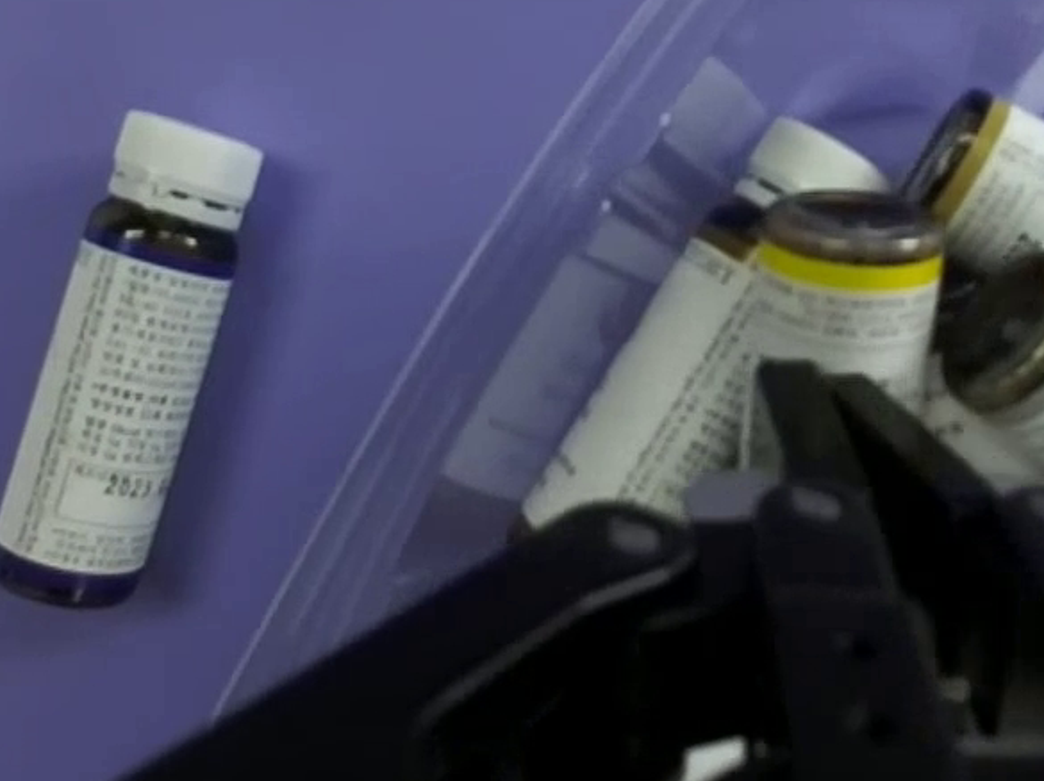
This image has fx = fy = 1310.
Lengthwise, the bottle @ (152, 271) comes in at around 7.8 cm.
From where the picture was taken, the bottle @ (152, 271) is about 20.2 cm away.
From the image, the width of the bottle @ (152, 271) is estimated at 2.3 cm.
